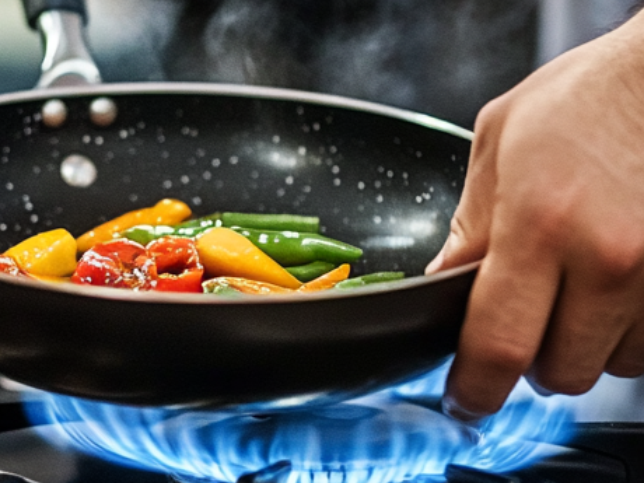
Input: Checking: how far is the green bean seen at 300,247 from the black frying pan seen at 146,167?
Output: Approximately 0.10m.
